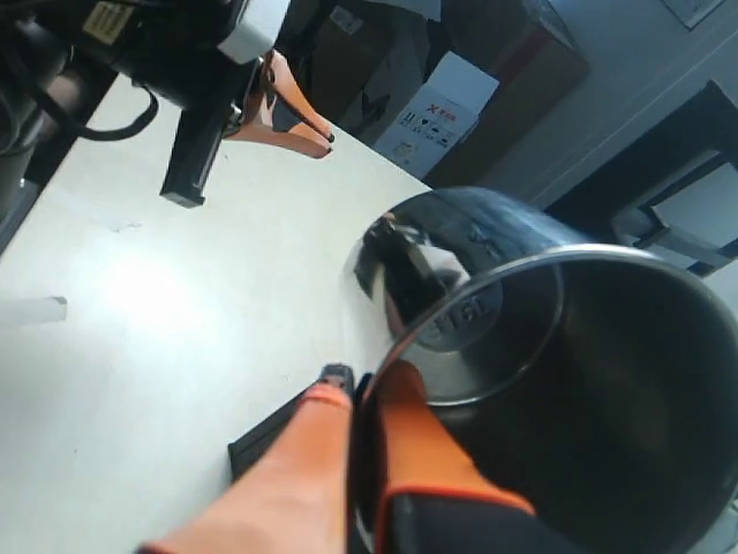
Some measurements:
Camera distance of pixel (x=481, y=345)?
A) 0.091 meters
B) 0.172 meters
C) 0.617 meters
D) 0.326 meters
B
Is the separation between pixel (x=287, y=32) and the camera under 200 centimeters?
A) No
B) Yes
B
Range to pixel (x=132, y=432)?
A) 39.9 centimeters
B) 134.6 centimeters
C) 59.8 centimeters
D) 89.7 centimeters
A
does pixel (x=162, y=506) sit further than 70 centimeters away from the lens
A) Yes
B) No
B
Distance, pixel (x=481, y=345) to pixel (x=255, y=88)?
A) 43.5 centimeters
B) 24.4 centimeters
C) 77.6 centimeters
B
